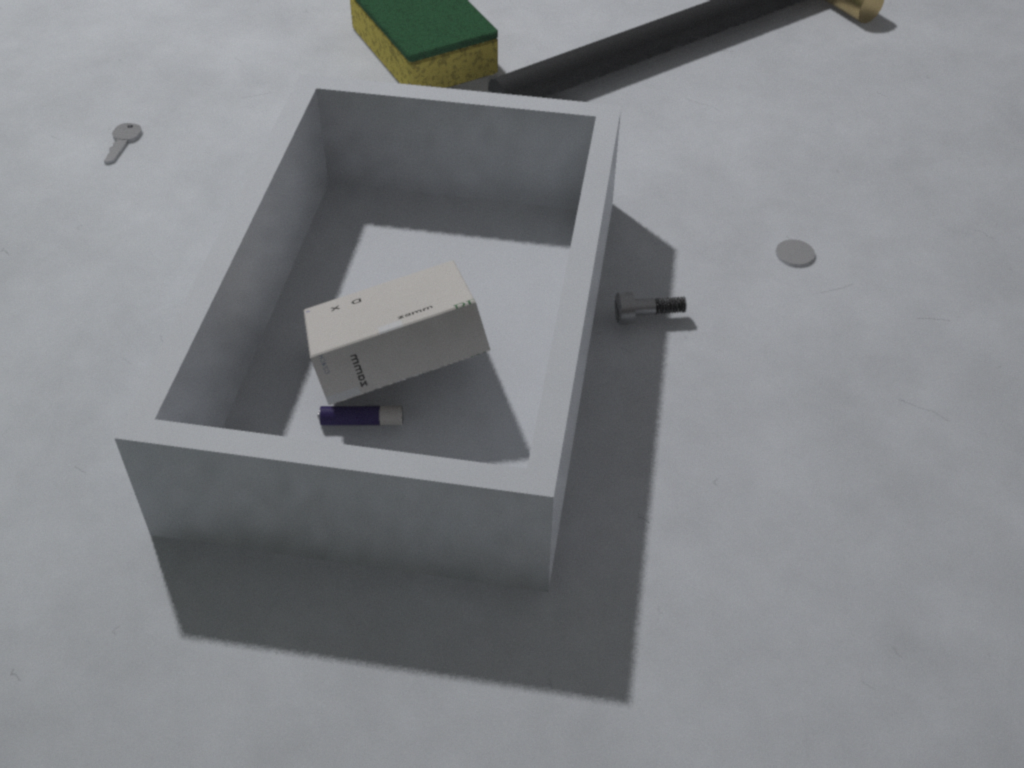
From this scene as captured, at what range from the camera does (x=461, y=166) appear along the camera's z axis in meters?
0.75

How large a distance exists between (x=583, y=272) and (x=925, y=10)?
49.8 cm

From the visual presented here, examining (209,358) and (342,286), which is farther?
(342,286)

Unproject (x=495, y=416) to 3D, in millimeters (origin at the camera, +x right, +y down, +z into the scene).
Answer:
(-9, 18, 638)

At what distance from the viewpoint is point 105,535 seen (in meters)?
0.59

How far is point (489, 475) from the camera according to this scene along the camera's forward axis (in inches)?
20.44

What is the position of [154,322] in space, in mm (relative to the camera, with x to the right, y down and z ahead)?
(-209, -36, 690)

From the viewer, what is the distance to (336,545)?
1.859 ft

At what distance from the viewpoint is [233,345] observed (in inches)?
24.90

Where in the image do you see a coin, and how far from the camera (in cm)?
(795, 253), 73.3 cm

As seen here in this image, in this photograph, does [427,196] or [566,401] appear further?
[427,196]

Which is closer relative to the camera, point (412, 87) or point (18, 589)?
point (18, 589)

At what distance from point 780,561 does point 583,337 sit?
14.8 centimetres

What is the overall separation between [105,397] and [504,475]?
258 mm

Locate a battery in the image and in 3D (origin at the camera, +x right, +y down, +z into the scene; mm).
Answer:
(360, 415), at (-80, 17, 626)

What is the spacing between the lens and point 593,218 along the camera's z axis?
640 mm

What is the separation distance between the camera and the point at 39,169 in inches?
31.00

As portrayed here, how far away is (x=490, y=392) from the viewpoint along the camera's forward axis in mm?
650

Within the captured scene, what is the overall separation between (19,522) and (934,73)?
69.6cm
